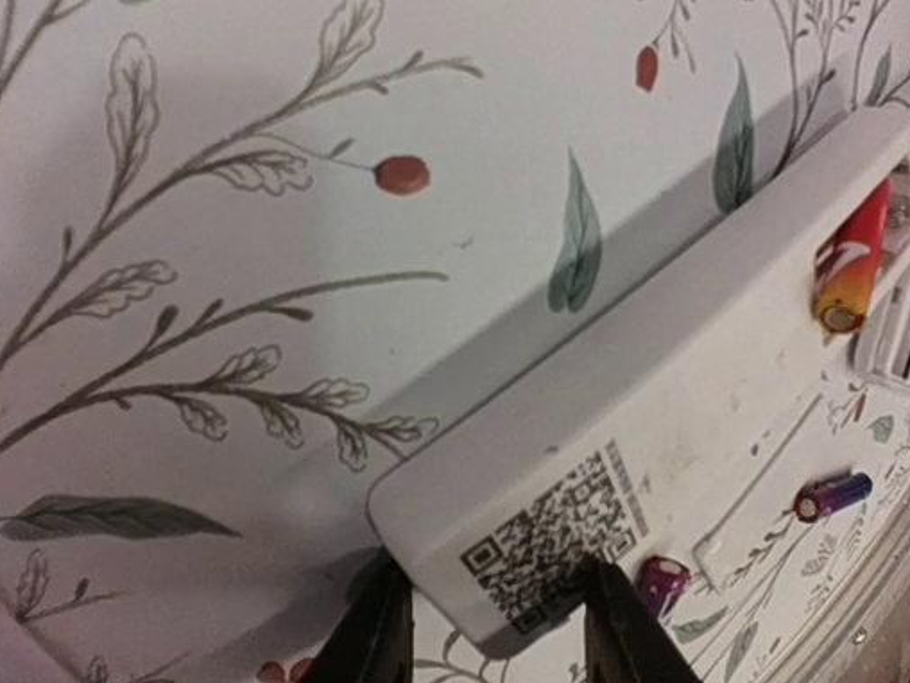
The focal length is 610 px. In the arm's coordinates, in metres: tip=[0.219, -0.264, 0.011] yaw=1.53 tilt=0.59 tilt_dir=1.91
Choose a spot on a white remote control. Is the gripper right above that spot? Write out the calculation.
White remote control: at (683, 397)
Going straight down, the gripper lands at: (499, 587)
Offset right in the image ≈ 0.028 m
Offset up in the image ≈ 0.033 m
Image right, in the arm's axes = (cos(yaw), sin(yaw)) = (cos(1.53), sin(1.53)) = (0.041, 0.999)
Image up, in the arm's axes = (-sin(yaw), cos(yaw)) = (-0.999, 0.041)
Move = offset right · image right + offset up · image up = 0.028 · (0.041, 0.999) + 0.033 · (-0.999, 0.041) = (-0.032, 0.029) m
Goal = tip + move = (0.219, -0.264) + (-0.032, 0.029) = (0.187, -0.235) m
Length of the move = √((-0.032)² + 0.029²) = 0.043 m
Lined up (within 0.02 m)? 0.043 ≥ 0.02, so no
